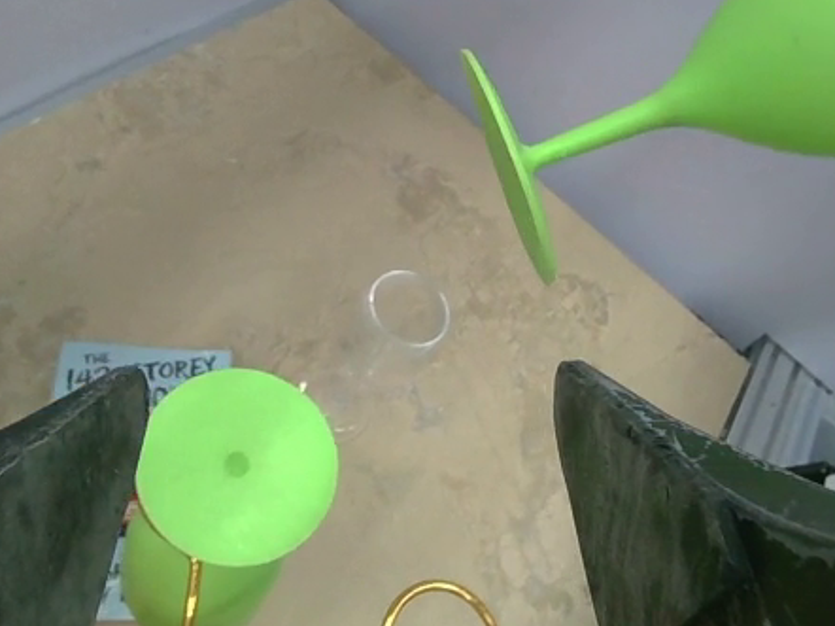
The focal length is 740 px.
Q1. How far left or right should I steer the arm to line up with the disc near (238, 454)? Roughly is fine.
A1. 5 centimetres to the left

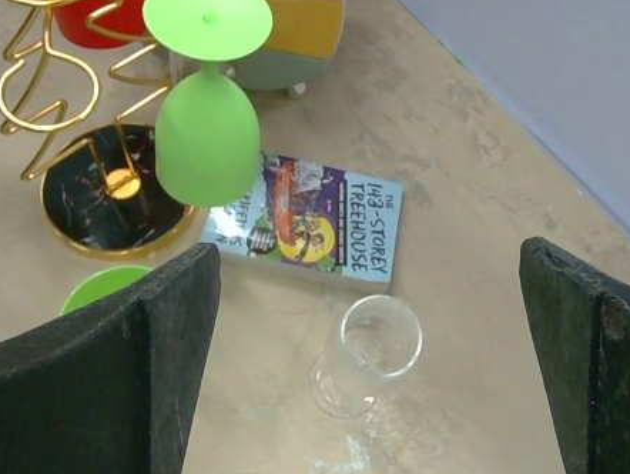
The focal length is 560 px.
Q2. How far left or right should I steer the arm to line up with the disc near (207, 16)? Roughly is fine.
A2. 10 centimetres to the left

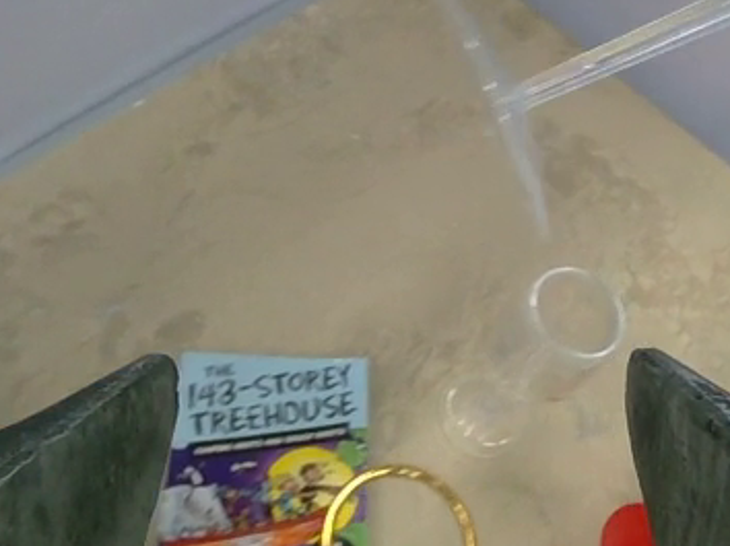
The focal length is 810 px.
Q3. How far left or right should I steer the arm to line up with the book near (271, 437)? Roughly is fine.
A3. 11 centimetres to the left

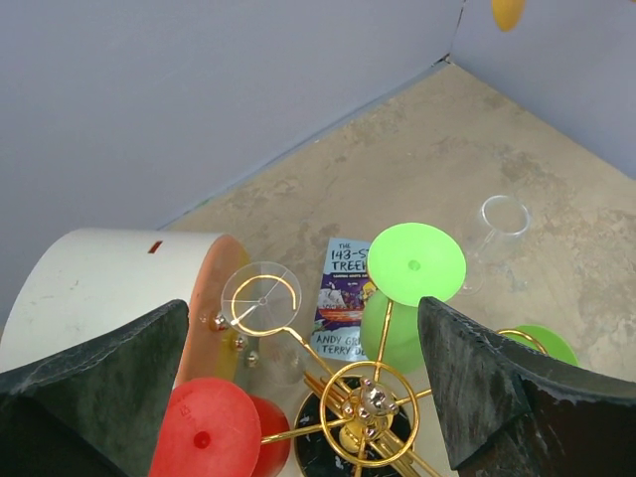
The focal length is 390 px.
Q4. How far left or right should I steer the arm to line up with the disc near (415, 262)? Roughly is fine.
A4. 8 centimetres to the right

